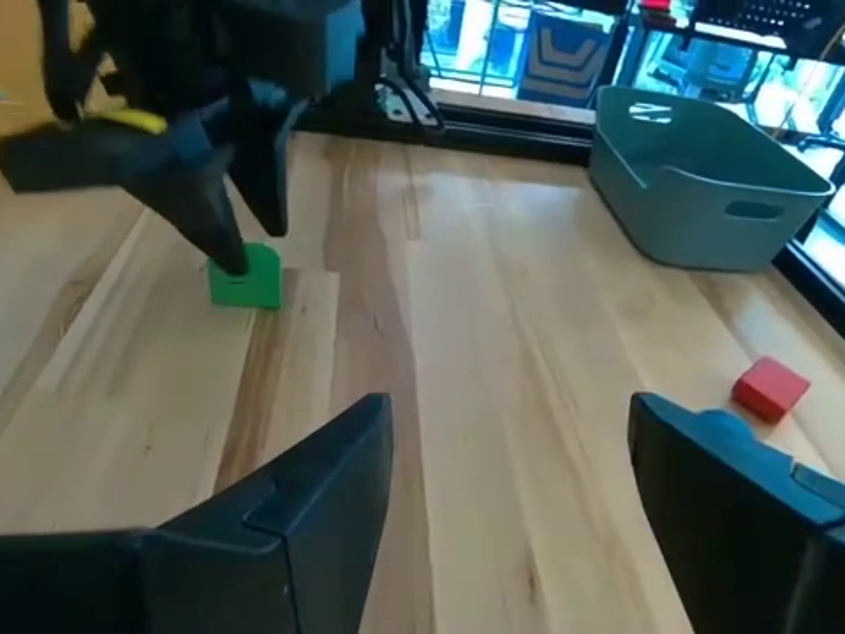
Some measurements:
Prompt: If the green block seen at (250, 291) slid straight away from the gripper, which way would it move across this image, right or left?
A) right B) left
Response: B) left

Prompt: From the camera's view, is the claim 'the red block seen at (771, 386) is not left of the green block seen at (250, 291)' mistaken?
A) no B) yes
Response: A) no

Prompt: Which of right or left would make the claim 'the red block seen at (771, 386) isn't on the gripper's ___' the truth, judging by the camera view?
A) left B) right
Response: A) left

